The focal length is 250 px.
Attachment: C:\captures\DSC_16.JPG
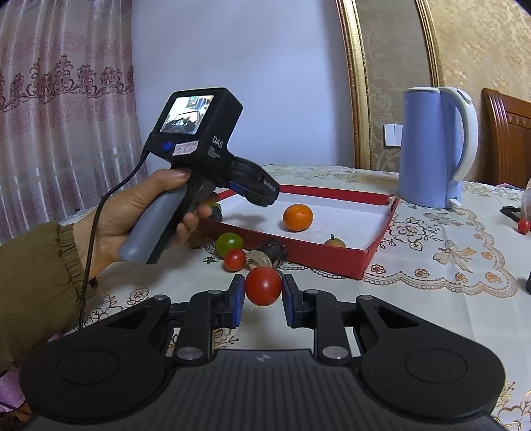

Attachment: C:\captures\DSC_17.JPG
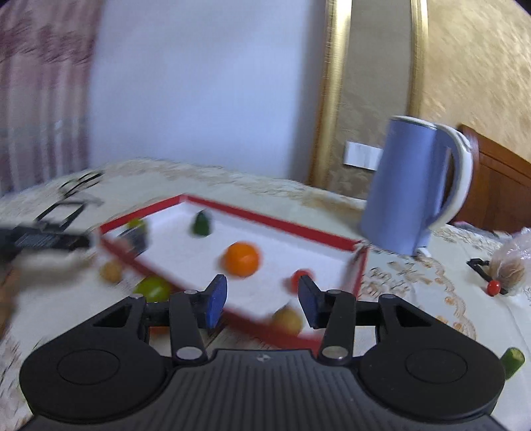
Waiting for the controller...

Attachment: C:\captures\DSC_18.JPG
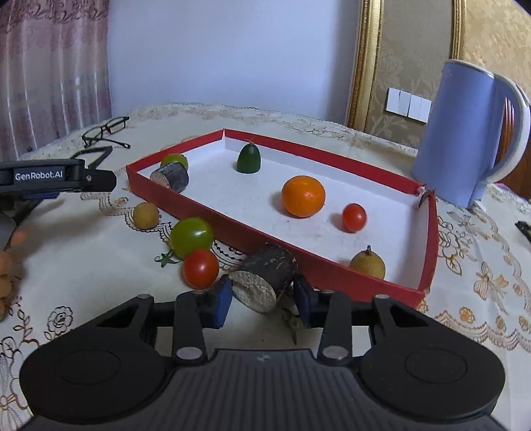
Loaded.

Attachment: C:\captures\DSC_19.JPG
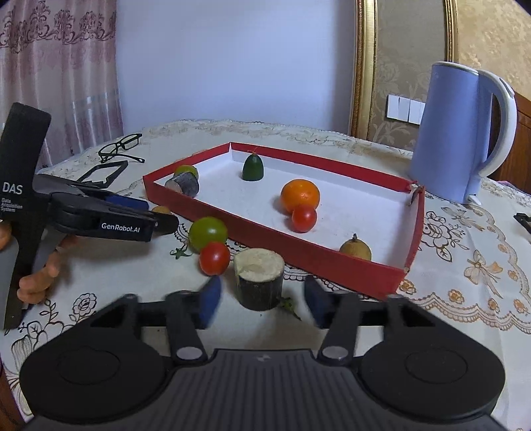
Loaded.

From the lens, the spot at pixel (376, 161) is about 461 millimeters away.
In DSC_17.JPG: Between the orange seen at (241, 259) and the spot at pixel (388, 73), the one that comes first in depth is the orange seen at (241, 259).
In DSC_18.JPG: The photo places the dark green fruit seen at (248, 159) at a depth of 306 millimeters.
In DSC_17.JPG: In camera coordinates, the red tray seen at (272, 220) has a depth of 374 millimeters.
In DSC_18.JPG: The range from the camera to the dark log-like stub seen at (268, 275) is 146 millimeters.
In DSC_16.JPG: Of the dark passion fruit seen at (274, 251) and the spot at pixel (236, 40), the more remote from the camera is the spot at pixel (236, 40).
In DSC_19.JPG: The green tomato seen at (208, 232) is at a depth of 211 millimeters.
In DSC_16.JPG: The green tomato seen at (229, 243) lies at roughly 307 millimeters from the camera.
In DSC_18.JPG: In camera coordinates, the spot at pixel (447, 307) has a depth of 156 millimeters.
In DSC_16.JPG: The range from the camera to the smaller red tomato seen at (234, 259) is 279 millimeters.
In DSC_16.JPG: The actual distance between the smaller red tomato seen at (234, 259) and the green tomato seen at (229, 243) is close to 33 millimeters.
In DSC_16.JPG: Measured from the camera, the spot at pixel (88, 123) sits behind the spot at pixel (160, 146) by 802 millimeters.
